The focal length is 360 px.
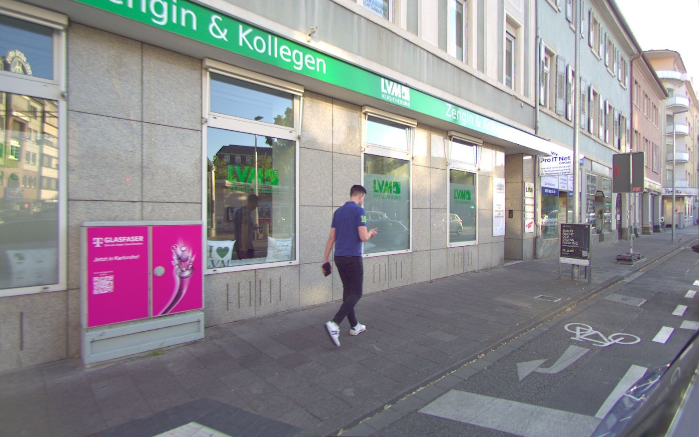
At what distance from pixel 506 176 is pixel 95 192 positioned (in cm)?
1108

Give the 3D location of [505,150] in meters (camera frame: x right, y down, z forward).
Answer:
(5.02, -1.92, 11.32)

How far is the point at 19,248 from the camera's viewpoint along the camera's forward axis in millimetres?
3382

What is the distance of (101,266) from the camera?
11.5 feet

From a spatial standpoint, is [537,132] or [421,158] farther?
[537,132]

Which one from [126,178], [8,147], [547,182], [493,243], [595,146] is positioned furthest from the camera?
[595,146]

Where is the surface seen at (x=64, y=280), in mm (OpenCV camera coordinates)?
(-2794, 636, 3597)

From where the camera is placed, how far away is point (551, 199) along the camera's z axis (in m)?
16.0

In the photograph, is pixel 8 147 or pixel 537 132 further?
pixel 537 132

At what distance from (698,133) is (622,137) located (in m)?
44.7

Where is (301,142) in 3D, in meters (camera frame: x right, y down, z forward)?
(-0.66, -1.05, 5.52)

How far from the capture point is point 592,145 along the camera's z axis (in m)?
16.1

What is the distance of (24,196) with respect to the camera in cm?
340

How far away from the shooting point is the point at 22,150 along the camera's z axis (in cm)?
344

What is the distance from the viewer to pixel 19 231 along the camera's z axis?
3.39 meters

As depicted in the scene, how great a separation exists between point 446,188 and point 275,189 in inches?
161

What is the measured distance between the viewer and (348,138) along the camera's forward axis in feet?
20.2

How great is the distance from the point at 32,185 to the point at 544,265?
1083 centimetres

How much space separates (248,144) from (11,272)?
678 cm

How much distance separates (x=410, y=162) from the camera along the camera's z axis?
7.37 metres

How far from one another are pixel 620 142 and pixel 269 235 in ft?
70.5

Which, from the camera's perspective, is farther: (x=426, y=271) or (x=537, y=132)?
(x=537, y=132)

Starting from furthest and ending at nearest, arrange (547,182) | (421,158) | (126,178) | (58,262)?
(547,182) → (421,158) → (126,178) → (58,262)
